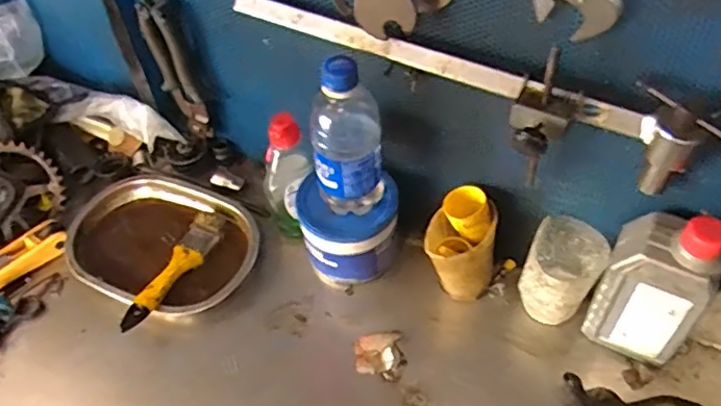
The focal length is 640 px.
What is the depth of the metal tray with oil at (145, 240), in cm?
73.0
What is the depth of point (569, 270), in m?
0.590
